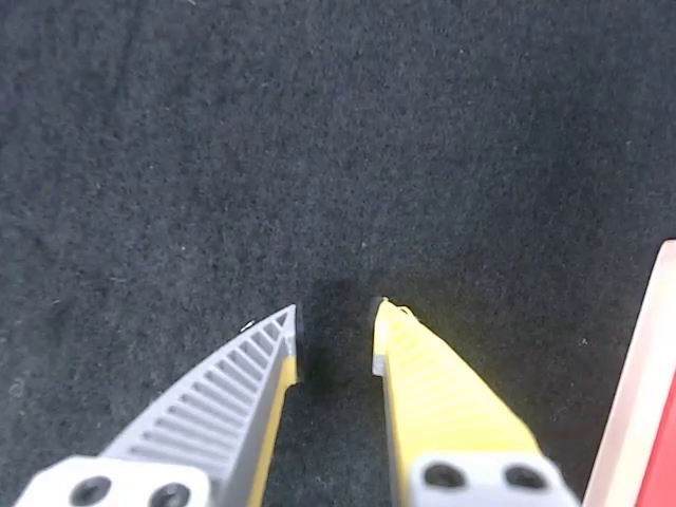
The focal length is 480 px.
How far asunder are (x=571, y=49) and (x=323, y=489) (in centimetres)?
15.4

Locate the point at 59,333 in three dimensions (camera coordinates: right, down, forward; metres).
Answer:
(-0.074, 0.024, 0.133)

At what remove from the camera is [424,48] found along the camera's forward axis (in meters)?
0.145

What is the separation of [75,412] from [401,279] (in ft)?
0.327

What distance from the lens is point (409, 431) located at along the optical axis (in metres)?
0.088

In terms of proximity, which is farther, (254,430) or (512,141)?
(512,141)

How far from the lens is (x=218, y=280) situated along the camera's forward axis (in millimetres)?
138

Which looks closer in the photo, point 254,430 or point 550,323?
point 254,430

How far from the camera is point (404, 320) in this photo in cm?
12.3

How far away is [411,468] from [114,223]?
10.2 centimetres

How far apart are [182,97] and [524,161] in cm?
10.4

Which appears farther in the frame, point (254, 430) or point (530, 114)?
point (530, 114)

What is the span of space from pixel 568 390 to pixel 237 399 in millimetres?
111

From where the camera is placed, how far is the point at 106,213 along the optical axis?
0.134 m

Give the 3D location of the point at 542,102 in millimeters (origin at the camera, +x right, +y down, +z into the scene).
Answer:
(67, -45, 149)

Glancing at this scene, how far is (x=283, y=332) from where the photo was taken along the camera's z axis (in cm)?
11.4

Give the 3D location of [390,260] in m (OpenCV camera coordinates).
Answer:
(0.019, 0.004, 0.144)

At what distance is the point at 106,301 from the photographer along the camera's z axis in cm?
13.4

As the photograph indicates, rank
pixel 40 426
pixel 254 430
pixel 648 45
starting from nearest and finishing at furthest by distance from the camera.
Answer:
1. pixel 254 430
2. pixel 40 426
3. pixel 648 45

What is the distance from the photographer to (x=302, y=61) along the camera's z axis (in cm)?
14.0

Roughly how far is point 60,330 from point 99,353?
0.012 meters

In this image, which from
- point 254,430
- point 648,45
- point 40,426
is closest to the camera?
point 254,430

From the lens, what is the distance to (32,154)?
13.2 centimetres
